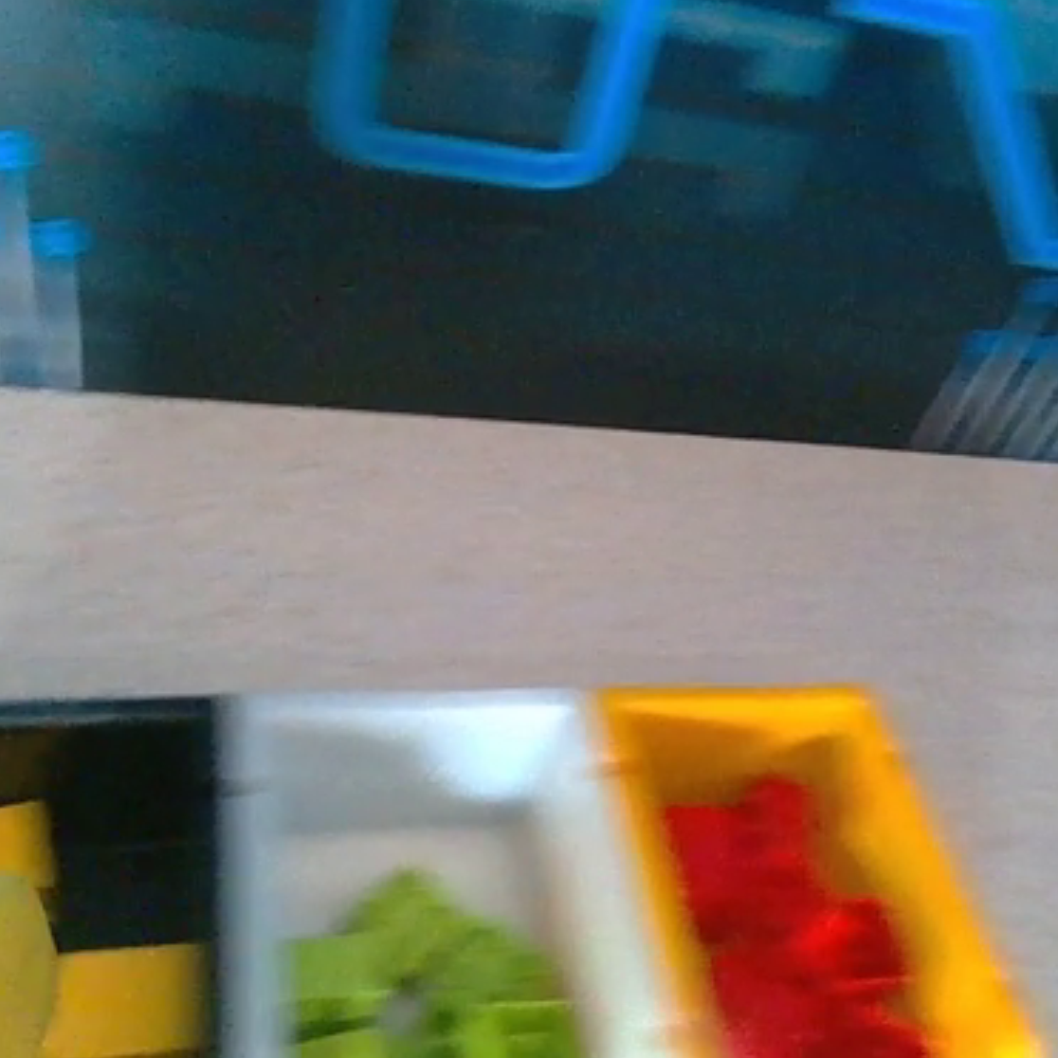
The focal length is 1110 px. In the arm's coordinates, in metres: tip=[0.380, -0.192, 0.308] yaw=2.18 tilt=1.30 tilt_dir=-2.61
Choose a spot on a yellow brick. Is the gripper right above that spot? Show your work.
Yellow brick: pixel (129, 1030)
Spot straight below the gripper: below the picture
Gap right in the picture ~ -0.065 m
Gap up in the picture ~ 0.088 m
Picture right, in the arm's axes = (cos(yaw), sin(yaw)) = (cos(2.18), sin(2.18)) = (-0.572, 0.820)
Picture up, in the arm's axes = (-sin(yaw), cos(yaw)) = (-0.820, -0.572)
Move = gap right * picture right + gap up * picture up = -0.065 * (-0.572, 0.820) + 0.088 * (-0.820, -0.572) = (-0.035, -0.104) m
Target = tip + move = (0.380, -0.192) + (-0.035, -0.104) = (0.345, -0.296) m
Distance to move = sqrt((-0.035)**2 + (-0.104)**2) = 0.110 m
Lined up (within 0.02 m)? 0.110 >= 0.02, so no
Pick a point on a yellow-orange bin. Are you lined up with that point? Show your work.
Yellow-orange bin: pixel (678, 746)
Spot straight below the gripper: below the picture
Gap right in the picture ~ 0.100 m
Gap up in the picture ~ 0.207 m
Picture right, in the arm's axes = (cos(yaw), sin(yaw)) = (cos(2.18), sin(2.18)) = (-0.572, 0.820)
Picture up, in the arm's axes = (-sin(yaw), cos(yaw)) = (-0.820, -0.572)
Move = gap right * picture right + gap up * picture up = 0.100 * (-0.572, 0.820) + 0.207 * (-0.820, -0.572) = (-0.227, -0.036) m
Target = tip + move = (0.380, -0.192) + (-0.227, -0.036) = (0.153, -0.228) m
Distance to move = sqrt((-0.227)**2 + (-0.036)**2) = 0.230 m
Lined up (within 0.02 m)? 0.230 >= 0.02, so no
